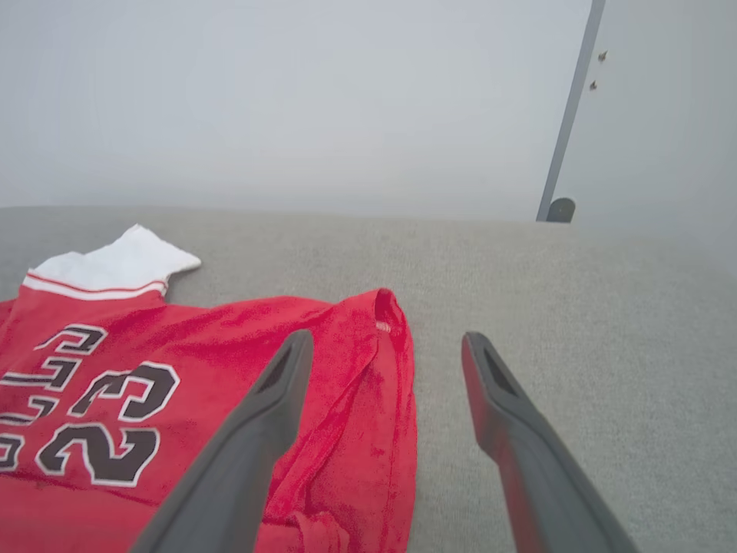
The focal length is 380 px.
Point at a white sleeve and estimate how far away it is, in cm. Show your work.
Location: (131, 266)
Edge pixels: (31, 270), (192, 255)
Size in the image = sqrt((192 - 31)**2 + (270 - 255)**2) = 162 px
Real size ~ 16.1 cm
Distance = focal length * real size / size in the image = 380 * 16.1 / 162 = 37.8 cm
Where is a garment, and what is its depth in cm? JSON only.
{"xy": [114, 373], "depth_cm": 28.3}
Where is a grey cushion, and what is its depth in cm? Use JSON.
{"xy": [639, 344], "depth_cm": 30.1}
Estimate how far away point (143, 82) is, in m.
0.568
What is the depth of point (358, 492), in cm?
22.2
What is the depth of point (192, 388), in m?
0.266
